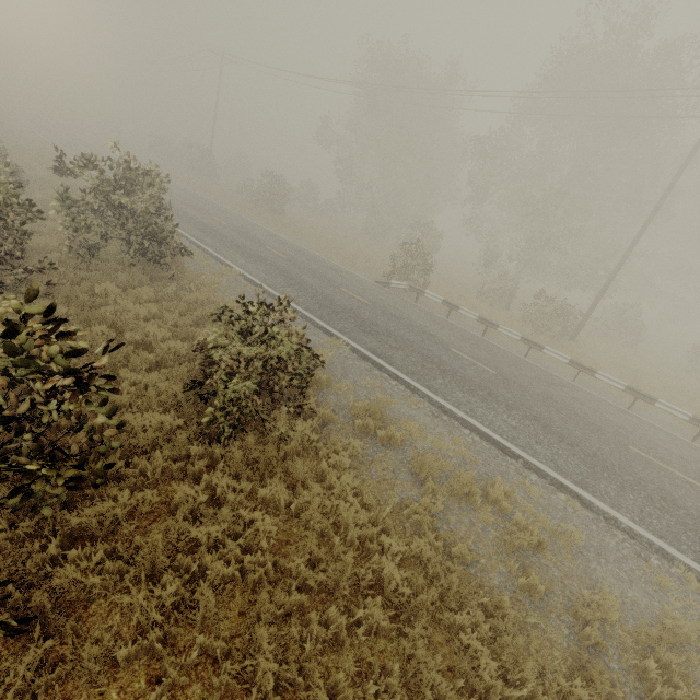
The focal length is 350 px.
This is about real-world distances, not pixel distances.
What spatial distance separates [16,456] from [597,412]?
553 inches

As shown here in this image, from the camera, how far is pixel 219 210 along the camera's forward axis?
81.4 ft

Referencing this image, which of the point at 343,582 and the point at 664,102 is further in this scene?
the point at 664,102

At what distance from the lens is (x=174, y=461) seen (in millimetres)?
5883

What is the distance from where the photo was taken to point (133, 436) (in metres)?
5.73

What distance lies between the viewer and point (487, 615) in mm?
5016

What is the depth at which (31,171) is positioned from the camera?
18.5 meters

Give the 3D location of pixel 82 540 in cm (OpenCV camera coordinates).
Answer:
(-340, 242, 445)

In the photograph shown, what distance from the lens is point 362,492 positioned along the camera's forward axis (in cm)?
636

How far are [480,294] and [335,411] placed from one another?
703 inches

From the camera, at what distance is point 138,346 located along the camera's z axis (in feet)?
27.4

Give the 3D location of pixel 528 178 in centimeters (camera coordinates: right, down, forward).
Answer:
(1314, -1258, 2572)

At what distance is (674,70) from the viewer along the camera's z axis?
63.2 feet

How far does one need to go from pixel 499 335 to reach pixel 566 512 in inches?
441

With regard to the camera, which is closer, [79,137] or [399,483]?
[399,483]

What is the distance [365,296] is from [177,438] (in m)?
11.4

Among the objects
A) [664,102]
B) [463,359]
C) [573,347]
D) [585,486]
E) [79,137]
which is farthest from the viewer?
[79,137]

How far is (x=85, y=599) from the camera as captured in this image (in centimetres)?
389

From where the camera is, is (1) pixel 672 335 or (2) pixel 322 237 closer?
(2) pixel 322 237

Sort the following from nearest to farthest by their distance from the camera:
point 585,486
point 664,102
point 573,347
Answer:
point 585,486
point 573,347
point 664,102
